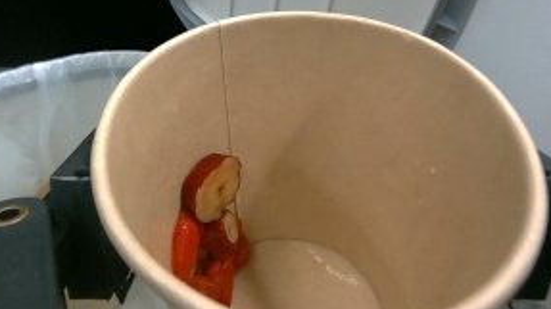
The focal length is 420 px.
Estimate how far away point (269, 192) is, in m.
0.147
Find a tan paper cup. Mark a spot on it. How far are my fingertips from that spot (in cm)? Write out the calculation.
Where the fingertips would meet: at (289, 124), depth ≈ 11.2 cm
Tan paper cup: at (390, 196), depth ≈ 11.4 cm
Forward = object depth − fingertip depth = 11.4 − 11.2 = 0.2 cm
Right of the fingertips ≈ 2.8 cm
Down from the fingertips ≈ 2.0 cm
Total distance = √(forward² + right² + down²) = √(0.2² + 2.8² + 2.0²) = 3.4 cm
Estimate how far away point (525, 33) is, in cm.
131.8
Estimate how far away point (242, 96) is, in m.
0.116
